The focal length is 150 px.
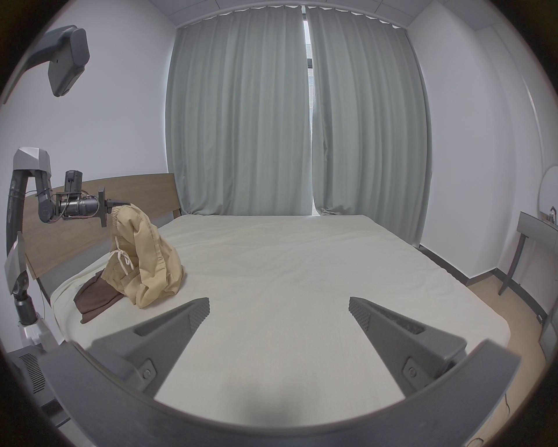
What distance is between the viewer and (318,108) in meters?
1.125

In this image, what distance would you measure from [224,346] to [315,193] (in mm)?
1344

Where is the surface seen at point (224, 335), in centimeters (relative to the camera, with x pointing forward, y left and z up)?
(32.2, 13.9, -28.6)

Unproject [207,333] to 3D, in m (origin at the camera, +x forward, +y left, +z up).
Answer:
(0.321, 0.188, -0.289)

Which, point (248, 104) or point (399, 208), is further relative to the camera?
point (399, 208)

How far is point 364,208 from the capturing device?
1.414 meters

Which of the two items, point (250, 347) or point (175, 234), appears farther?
point (175, 234)

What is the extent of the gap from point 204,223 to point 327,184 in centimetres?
118.9

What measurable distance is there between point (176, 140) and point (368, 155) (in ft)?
6.333

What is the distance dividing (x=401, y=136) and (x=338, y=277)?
5.071 feet

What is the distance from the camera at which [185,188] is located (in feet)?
4.768

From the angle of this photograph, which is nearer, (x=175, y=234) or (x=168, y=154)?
(x=175, y=234)

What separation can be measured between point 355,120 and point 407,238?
1.372 meters

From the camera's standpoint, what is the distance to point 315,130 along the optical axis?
3.957 ft

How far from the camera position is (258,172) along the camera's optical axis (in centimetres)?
136.3

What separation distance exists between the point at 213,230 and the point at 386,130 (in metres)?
1.790

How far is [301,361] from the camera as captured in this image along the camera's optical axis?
0.256m

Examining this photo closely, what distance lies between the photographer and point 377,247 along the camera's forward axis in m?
0.757

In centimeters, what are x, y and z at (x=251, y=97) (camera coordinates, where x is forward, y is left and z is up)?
(115.1, 25.9, 118.4)

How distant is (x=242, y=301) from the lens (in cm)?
44.3

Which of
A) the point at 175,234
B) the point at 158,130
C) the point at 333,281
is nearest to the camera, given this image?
the point at 333,281

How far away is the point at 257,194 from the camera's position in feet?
4.714

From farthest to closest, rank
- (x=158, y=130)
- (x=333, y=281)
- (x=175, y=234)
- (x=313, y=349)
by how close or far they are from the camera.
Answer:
(x=158, y=130), (x=175, y=234), (x=333, y=281), (x=313, y=349)
